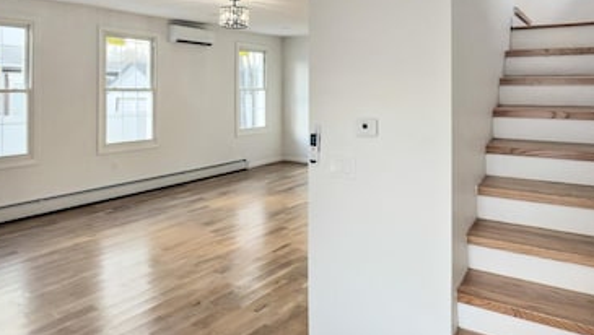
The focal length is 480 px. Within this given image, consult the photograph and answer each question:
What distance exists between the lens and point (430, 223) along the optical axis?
6.82 feet

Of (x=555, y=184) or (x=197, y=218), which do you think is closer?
(x=555, y=184)

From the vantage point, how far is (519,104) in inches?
118

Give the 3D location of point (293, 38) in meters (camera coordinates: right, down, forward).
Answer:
(-0.05, -2.46, 8.98)

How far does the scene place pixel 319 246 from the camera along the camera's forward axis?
2456 mm

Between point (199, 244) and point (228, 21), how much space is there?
7.12 ft

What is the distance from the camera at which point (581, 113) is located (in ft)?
8.51

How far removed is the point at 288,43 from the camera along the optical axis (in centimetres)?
905

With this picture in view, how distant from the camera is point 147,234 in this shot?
4.73 m

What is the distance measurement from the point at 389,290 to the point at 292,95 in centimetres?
723

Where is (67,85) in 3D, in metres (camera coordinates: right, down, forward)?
(-2.63, -0.96, 5.62)

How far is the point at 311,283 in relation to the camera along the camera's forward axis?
8.21 ft

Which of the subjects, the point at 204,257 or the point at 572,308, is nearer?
the point at 572,308

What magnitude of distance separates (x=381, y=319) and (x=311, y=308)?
0.40m

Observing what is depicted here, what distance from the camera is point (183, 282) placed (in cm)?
356

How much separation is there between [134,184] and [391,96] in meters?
5.11

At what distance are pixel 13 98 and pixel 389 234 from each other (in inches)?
183

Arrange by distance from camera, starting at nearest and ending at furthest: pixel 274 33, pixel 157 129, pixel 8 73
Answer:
pixel 8 73 → pixel 157 129 → pixel 274 33

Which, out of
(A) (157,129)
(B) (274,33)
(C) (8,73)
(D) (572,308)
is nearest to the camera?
(D) (572,308)

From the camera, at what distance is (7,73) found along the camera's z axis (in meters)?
5.11

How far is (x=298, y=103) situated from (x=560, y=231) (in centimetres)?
717

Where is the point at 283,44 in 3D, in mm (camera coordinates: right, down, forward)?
(-234, -2357, 9092)

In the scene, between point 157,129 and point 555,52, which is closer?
point 555,52
